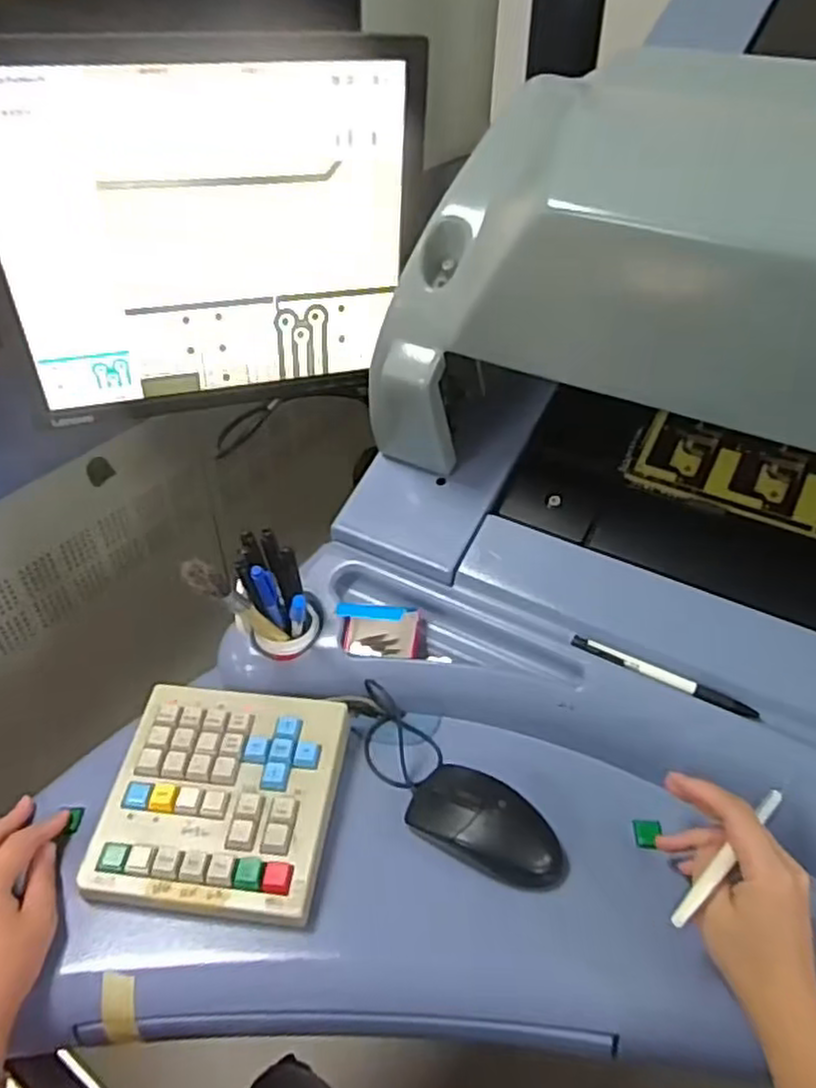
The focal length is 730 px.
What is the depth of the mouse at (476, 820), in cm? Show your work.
Opposite edges: (413, 788), (566, 876)
Physical size across the view ≈ 12.5 cm
Apparent size = √((566 − 413)² + (876 − 788)²) = 177 px
Depth = focal length × physical size / apparent size = 730 × 12.5 / 177 = 51.6 cm
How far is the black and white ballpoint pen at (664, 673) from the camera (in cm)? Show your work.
Opposite edges: (572, 638), (759, 716)
Physical size across the view ≈ 15.3 cm
Apparent size = √((759 − 572)² + (716 − 638)²) = 203 px
Depth = focal length × physical size / apparent size = 730 × 15.3 / 203 = 55.0 cm
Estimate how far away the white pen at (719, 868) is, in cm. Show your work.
Opposite edges: (782, 793), (672, 925)
Physical size across the view ≈ 10.4 cm
Apparent size = √((782 − 672)² + (925 − 793)²) = 172 px
Depth = focal length × physical size / apparent size = 730 × 10.4 / 172 = 44.1 cm
